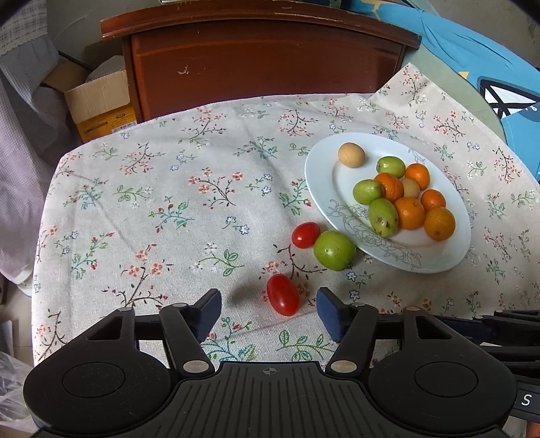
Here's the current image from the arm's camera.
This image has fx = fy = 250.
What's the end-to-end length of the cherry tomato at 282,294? ~3.1 centimeters
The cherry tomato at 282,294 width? ~2.2 centimeters
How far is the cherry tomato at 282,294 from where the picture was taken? ~16.7 centimeters
